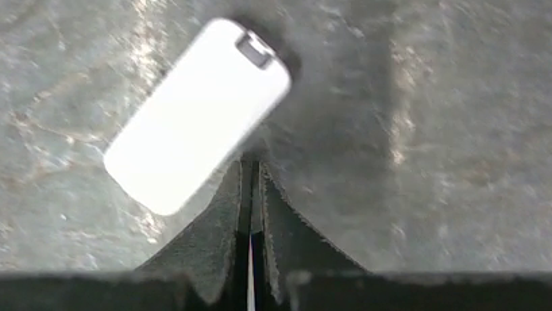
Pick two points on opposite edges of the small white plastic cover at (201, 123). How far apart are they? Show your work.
True span: about 2.8 cm
Endpoints: (159, 85), (233, 152)
Apparent span = sqrt((233 - 159)^2 + (152 - 85)^2) = 100 px
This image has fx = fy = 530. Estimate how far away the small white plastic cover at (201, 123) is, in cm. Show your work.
Distance from the camera = focal length * true span / apparent span = 530 * 2.8 / 100 = 14.8 cm
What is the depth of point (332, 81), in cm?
14.4
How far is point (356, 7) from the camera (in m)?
0.139
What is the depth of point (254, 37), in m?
0.140
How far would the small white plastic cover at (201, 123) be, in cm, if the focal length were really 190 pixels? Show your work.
Distance from the camera = focal length * true span / apparent span = 190 * 2.8 / 100 = 5.3 cm
